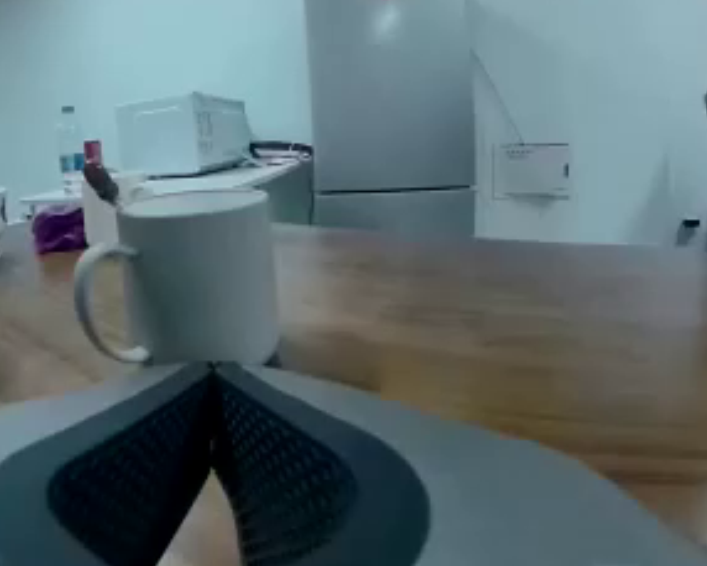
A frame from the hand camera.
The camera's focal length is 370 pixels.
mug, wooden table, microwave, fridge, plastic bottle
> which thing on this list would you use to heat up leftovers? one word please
microwave
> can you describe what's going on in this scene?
a pale mug sits on a wooden table just beyond the gripper's dark textured fingers. behind it there's a white counter with a microwave and a plastic bottle, next to a tall silvery fridge. the walls are plain and pale, and something purple sits over on the left.
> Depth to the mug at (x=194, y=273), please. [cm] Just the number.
15.3
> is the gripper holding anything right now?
no, its tips are together
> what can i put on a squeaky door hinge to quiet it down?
a little lubricating oil
